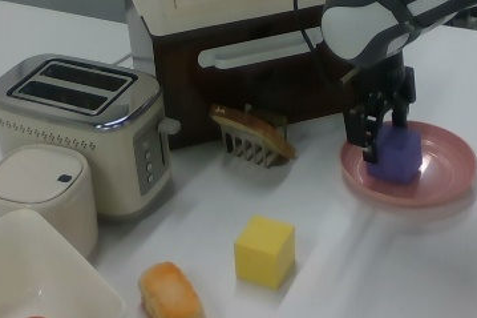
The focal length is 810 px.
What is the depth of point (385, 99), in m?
1.136
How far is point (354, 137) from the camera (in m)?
1.149
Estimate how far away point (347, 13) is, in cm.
92.6
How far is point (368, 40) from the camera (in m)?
0.920
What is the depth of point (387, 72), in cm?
109.7
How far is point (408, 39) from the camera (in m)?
0.957
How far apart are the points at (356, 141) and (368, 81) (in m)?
0.091
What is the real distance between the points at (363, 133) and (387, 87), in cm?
7.3
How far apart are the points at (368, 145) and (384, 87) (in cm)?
9.5
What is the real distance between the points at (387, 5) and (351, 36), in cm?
6.7
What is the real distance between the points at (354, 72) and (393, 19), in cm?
24.8
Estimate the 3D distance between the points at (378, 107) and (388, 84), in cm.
4.6
